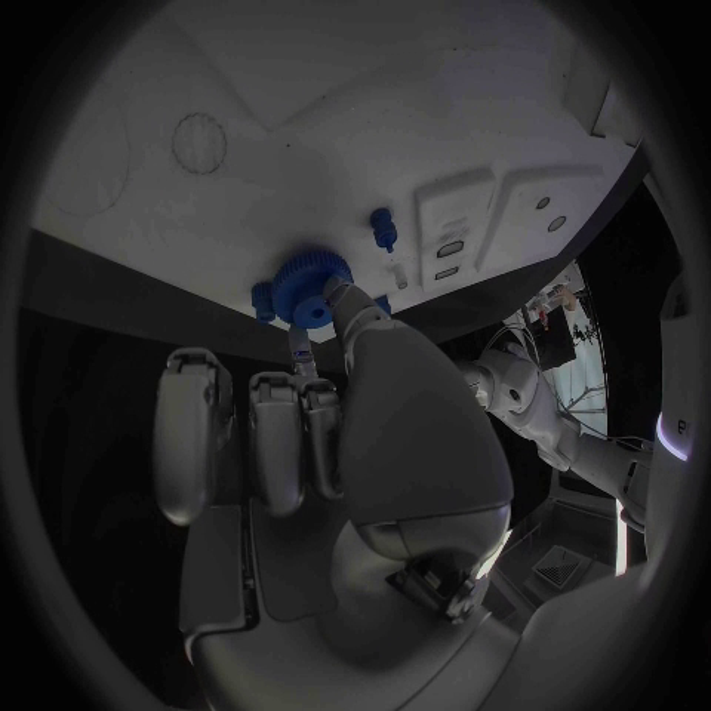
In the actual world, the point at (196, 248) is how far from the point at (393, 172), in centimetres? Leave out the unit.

11.5

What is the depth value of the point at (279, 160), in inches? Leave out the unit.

2.6

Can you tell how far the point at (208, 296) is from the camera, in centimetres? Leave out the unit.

13.1

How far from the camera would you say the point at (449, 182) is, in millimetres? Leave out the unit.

89

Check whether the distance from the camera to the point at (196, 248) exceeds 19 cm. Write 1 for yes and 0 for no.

0

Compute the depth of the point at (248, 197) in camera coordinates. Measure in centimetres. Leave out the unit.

7.8

